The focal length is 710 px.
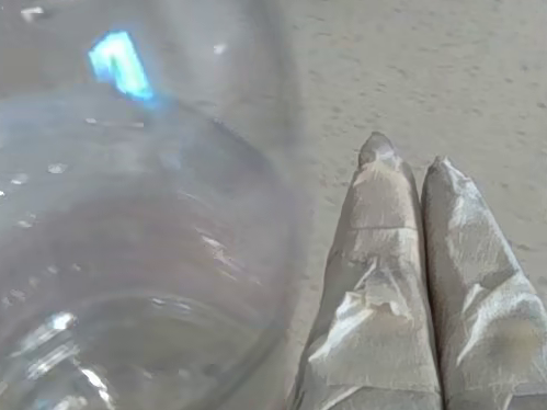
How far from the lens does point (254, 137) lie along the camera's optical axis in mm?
270

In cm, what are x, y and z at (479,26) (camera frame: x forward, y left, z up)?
(33.1, -9.8, 8.5)

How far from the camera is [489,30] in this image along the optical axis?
12.99 inches

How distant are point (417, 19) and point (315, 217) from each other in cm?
13.5

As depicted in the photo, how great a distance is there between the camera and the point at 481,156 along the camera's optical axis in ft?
0.892

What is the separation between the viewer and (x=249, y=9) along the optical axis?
0.321 metres

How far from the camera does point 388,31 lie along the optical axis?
32.4cm

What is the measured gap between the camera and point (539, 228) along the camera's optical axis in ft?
0.814

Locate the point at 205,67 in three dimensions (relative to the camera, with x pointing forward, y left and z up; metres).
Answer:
(0.292, 0.026, 0.055)

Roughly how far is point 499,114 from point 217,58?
11.9 cm

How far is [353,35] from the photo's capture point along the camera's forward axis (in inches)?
12.63

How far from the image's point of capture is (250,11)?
1.052 ft

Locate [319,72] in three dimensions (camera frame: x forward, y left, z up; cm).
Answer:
(30.2, -2.0, 5.6)

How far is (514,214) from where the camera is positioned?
0.253 metres

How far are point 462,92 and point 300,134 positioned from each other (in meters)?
0.076
